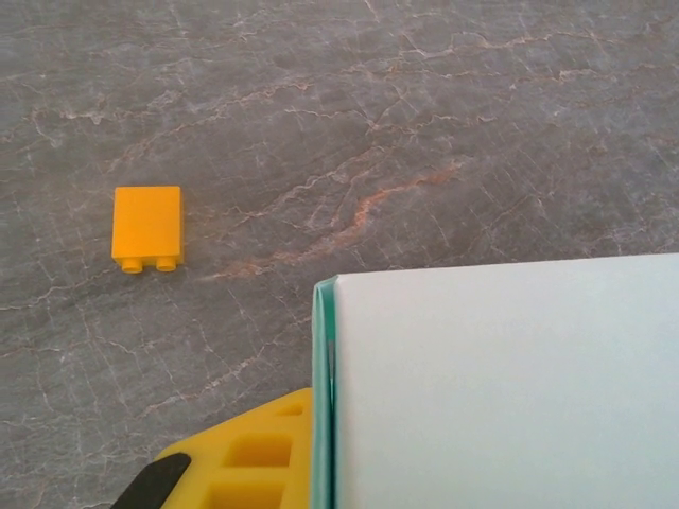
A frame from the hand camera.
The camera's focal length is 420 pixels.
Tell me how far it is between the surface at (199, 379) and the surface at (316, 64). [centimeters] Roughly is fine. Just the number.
21
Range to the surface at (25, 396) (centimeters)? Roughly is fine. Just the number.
19
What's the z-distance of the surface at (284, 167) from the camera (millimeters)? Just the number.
252
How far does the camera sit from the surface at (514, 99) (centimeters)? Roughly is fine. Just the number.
31
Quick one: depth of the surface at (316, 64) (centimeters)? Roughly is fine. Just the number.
28
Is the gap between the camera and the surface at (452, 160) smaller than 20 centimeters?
no
